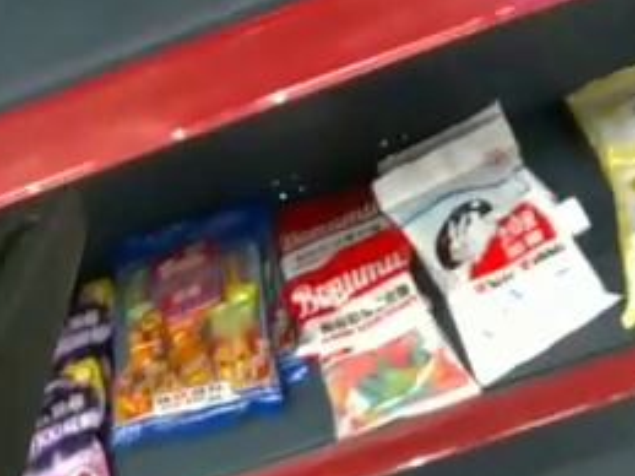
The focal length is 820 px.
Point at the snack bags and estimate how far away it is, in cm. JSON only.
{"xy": [364, 290], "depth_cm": 73.2}
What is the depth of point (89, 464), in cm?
74.7
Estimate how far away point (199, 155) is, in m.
0.83
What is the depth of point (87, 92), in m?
0.38
